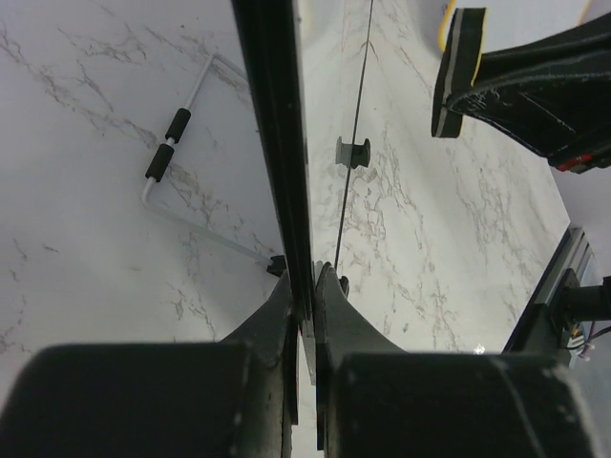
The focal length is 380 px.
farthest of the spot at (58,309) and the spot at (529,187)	the spot at (529,187)
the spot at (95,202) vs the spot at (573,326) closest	the spot at (95,202)
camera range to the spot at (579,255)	82.8cm
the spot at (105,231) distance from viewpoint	23.0cm
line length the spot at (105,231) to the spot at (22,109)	8.4cm
